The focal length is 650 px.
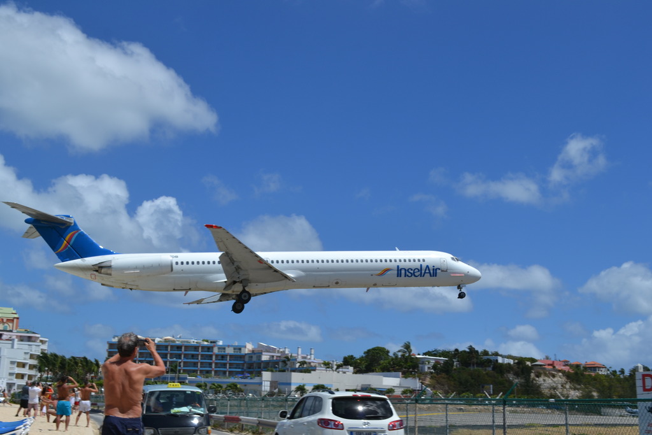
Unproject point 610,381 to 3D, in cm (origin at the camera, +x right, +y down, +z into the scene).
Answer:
(1256, 723, 2855)

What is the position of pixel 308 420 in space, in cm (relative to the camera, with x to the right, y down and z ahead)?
(-31, 353, 1128)

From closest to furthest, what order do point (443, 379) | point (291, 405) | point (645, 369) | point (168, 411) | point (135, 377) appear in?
point (135, 377) → point (168, 411) → point (645, 369) → point (291, 405) → point (443, 379)

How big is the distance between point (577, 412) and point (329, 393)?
5.24 m

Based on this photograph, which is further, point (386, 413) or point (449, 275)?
point (449, 275)

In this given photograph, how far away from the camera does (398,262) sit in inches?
1340

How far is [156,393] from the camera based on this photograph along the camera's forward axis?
12.9 meters

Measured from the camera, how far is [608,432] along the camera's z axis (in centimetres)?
1236

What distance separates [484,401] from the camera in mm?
13258

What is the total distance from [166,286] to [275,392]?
11075 mm

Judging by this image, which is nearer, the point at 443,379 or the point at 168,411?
the point at 168,411

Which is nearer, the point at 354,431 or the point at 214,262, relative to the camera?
the point at 354,431

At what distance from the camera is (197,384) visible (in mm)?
71938

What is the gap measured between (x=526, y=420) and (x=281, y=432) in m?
6.45

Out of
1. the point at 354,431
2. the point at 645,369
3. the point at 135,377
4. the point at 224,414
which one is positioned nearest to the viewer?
the point at 135,377

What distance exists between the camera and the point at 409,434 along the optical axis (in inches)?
688

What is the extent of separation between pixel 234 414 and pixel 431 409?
11.6 m

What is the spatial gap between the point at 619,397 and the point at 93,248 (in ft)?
83.1

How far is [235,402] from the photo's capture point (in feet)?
87.8

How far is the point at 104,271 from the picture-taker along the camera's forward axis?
107ft

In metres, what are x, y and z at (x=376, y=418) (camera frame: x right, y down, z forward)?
(0.85, 3.36, 10.84)

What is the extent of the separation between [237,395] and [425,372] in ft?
176

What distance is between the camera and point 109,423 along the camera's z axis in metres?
7.14
